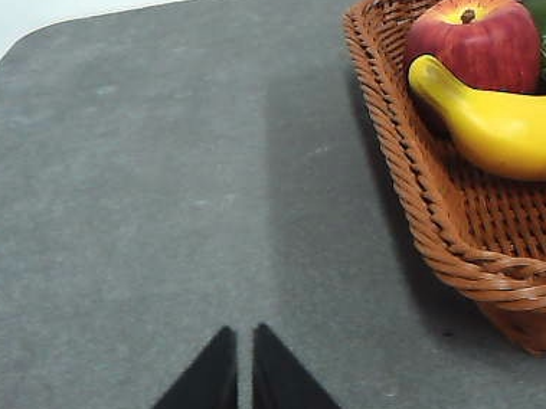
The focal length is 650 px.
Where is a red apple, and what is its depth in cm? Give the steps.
Position in the image: (483, 35)
Opposite edges: (411, 30), (539, 46)
Size in the image = √((539 - 411)² + (46 - 30)²) = 129 px
True size ≈ 6.4 cm
Depth = focal length × true size / size in the image = 650 × 6.4 / 129 = 32.2 cm
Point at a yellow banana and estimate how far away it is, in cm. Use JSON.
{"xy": [515, 136], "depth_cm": 28.8}
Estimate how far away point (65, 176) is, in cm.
43.3
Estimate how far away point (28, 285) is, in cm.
34.1
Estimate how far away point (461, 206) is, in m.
0.32
